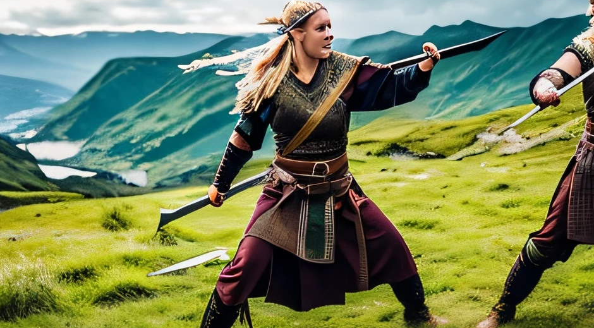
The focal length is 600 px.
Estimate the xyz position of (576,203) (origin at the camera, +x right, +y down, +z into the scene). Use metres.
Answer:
(1.99, 0.28, 4.10)

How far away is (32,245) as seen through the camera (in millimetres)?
7960

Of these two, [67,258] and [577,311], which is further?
[67,258]

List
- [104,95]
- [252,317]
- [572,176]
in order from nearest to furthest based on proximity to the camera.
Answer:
[572,176] < [252,317] < [104,95]

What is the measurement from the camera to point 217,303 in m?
4.30

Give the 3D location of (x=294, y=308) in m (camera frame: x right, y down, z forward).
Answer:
(-0.01, 1.02, 4.31)

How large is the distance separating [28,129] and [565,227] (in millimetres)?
16681

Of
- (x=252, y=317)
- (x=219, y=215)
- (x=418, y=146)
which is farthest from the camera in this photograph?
(x=418, y=146)

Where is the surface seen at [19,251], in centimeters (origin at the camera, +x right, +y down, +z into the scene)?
(-334, 105, 767)

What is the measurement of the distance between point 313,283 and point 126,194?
38.6 ft

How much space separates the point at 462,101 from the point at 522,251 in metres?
13.1

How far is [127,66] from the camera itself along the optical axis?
64.5ft

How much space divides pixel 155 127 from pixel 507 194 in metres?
13.0

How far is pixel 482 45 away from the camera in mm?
4045

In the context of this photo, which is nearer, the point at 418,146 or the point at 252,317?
the point at 252,317

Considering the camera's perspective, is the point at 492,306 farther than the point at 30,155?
No

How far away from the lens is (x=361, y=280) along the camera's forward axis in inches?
170

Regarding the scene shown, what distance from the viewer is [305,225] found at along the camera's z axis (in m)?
4.23

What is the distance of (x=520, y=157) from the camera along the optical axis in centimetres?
1126

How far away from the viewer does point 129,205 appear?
1008 centimetres

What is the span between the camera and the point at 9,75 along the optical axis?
733 inches

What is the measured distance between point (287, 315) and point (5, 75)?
1632 centimetres

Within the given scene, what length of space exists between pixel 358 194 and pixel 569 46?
1873mm
